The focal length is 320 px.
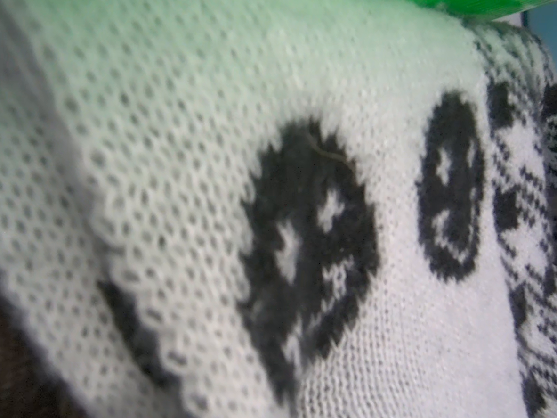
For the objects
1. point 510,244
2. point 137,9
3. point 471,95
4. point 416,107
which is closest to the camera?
point 137,9

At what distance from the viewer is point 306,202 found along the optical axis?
75mm

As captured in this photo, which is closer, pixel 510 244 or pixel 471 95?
pixel 471 95

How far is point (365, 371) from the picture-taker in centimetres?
9.7

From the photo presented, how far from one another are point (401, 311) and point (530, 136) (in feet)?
0.489

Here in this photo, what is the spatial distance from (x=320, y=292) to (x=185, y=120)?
0.168 feet

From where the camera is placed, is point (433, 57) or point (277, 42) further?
point (433, 57)

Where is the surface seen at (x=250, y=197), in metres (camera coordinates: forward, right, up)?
(0.063, -0.006, 0.002)

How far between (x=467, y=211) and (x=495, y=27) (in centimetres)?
9.4

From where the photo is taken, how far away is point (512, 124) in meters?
0.184

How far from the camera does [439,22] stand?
137 millimetres

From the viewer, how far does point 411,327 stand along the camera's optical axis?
11.4cm

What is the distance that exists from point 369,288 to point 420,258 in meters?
0.031

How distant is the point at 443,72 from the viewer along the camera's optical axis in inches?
5.19

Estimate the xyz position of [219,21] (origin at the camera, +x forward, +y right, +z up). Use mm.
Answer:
(62, -12, 33)

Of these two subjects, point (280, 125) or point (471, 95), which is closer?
point (280, 125)

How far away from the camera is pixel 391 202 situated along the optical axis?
0.105m

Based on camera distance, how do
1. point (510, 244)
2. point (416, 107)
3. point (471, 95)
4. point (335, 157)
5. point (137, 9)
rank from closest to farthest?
point (137, 9) < point (335, 157) < point (416, 107) < point (471, 95) < point (510, 244)

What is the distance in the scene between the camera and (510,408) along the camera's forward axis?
0.563 ft

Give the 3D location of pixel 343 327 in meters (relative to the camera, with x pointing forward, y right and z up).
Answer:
(0.091, 0.017, -0.031)

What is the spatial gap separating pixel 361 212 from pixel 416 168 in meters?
0.035

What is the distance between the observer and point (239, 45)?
0.064m

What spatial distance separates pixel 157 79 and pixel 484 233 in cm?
15.8
